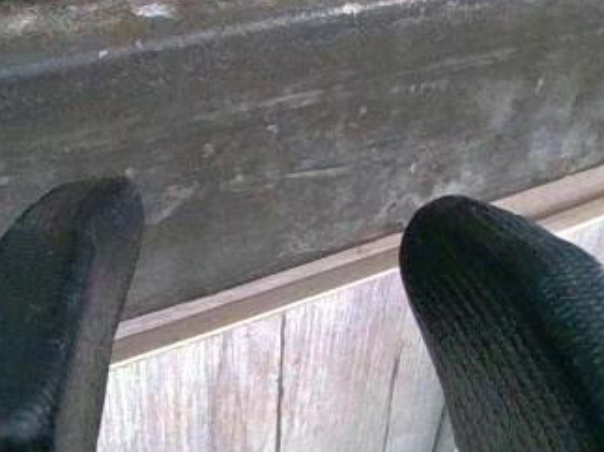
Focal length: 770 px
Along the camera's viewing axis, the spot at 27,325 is 6 cm out.
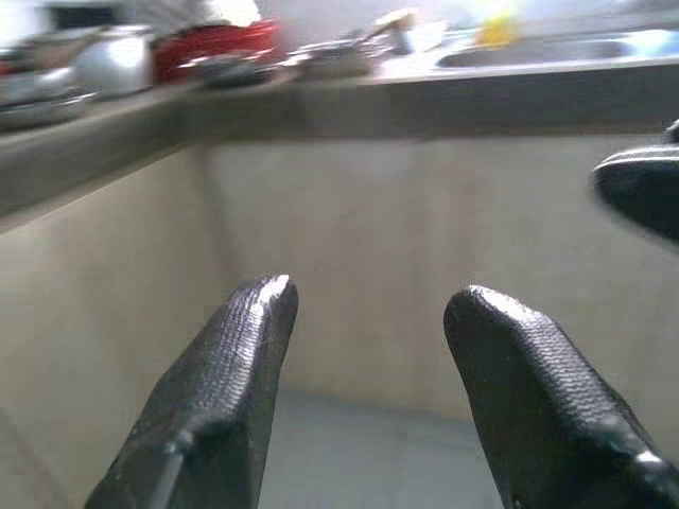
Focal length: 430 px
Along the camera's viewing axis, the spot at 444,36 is 101 cm out.
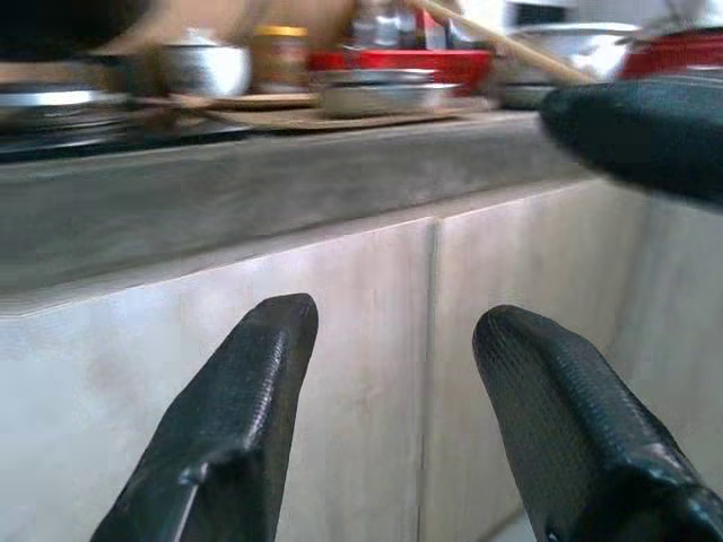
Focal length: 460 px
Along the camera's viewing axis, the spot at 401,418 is 59 cm out.
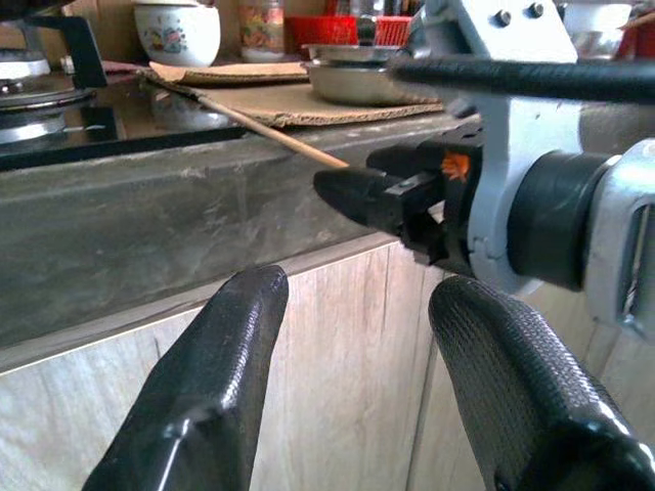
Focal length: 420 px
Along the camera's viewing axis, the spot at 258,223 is 26 cm out.
